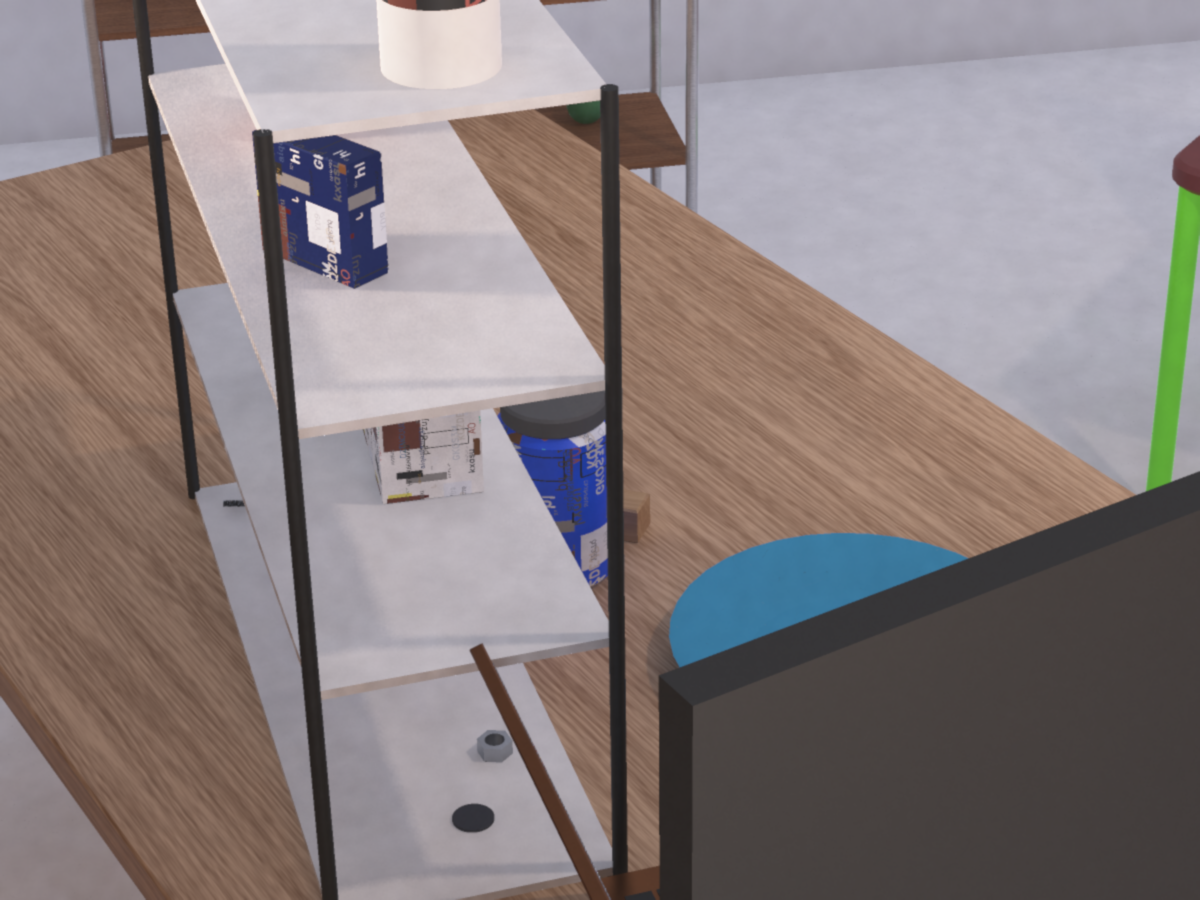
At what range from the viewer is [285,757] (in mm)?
1576

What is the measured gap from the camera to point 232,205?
4.952 feet

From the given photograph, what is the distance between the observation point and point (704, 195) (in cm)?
378.7

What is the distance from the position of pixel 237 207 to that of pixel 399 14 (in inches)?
12.30

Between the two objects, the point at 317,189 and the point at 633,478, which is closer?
the point at 317,189

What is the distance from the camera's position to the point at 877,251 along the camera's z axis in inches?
142.35

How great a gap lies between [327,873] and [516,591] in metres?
0.188

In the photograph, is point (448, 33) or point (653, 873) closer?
point (448, 33)

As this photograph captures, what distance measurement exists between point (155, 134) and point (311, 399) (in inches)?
18.44

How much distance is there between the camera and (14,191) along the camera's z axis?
7.617ft

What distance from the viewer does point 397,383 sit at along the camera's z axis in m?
1.318

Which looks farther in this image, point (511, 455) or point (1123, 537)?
point (511, 455)

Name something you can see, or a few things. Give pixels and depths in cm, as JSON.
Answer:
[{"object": "box", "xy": [332, 208], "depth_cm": 139.6}]

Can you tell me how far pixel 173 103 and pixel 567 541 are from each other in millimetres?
386

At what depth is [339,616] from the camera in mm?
1421

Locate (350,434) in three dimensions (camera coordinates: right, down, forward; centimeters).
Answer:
(-15.6, -1.0, 159.6)

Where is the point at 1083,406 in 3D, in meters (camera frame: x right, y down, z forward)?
(0.611, -0.055, 3.224)

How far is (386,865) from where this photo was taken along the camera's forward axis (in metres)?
1.485
